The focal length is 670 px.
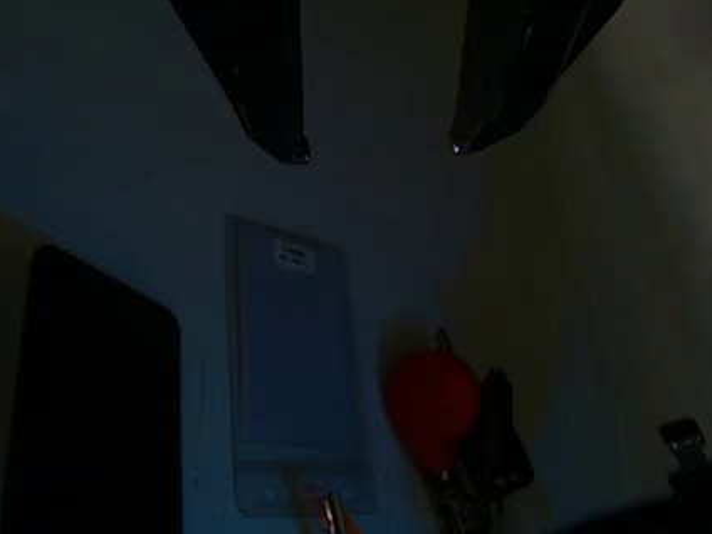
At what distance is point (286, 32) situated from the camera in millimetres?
77

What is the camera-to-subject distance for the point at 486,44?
9.1cm

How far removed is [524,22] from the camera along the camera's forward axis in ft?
0.258

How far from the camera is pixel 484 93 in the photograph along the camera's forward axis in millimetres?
94

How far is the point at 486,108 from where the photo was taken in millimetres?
94
